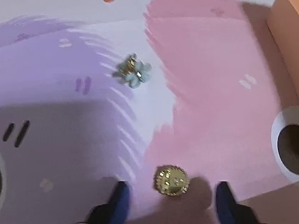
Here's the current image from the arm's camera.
The width across the round gold brooch @ (170, 180) works out to 2.3 cm.
